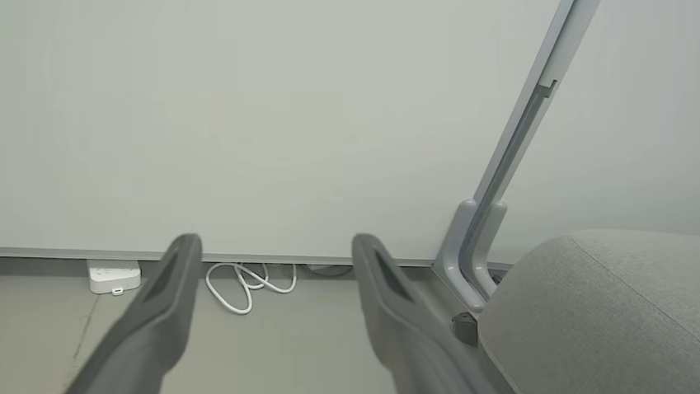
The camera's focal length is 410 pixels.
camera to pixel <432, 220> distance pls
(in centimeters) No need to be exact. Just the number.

91

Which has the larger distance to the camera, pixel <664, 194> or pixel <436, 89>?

pixel <664, 194>

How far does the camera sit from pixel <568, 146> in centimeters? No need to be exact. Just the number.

92

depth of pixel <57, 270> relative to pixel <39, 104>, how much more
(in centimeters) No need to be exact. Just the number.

17

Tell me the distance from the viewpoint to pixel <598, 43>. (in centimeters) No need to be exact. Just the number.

81

